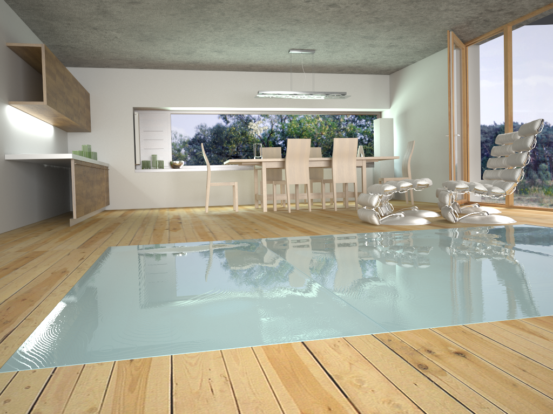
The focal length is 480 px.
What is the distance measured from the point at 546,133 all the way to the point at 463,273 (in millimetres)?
4300

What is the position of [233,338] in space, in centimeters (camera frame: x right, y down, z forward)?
(-13, 45, 146)

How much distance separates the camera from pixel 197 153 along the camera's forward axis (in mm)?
9052

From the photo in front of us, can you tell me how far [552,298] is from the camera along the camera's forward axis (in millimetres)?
1831

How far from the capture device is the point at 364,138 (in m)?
9.79

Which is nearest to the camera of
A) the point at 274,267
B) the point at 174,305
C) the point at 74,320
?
the point at 74,320

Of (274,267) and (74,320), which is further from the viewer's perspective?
(274,267)

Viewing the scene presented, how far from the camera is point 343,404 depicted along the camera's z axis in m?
1.03

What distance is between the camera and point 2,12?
5.04 meters

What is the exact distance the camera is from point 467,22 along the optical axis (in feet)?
20.5

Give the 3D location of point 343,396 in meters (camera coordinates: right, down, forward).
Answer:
(0.15, 0.45, 1.06)

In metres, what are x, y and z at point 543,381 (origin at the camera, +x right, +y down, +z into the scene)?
(0.62, 0.44, 1.11)

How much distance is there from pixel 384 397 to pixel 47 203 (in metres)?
6.57

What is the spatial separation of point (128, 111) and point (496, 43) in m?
16.7

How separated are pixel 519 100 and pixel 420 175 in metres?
2.45

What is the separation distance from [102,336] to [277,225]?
3.45 m

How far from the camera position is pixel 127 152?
8359mm

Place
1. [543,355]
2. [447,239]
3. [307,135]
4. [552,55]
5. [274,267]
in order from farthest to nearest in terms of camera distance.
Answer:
[307,135] > [552,55] > [447,239] > [274,267] > [543,355]

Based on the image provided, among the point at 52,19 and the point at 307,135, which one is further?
the point at 307,135

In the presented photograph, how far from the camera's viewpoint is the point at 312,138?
9546 mm

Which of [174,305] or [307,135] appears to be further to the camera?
[307,135]

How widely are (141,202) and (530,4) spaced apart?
21.4ft

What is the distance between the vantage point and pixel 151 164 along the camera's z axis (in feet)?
28.9
